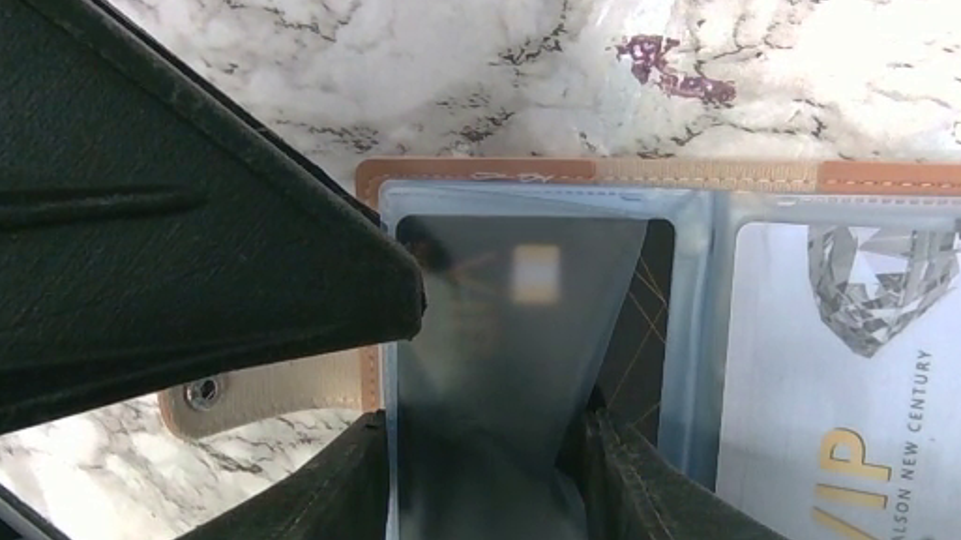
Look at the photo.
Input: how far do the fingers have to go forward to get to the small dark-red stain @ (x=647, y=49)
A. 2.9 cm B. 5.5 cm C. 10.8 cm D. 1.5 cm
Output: B. 5.5 cm
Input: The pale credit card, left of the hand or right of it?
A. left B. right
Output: B. right
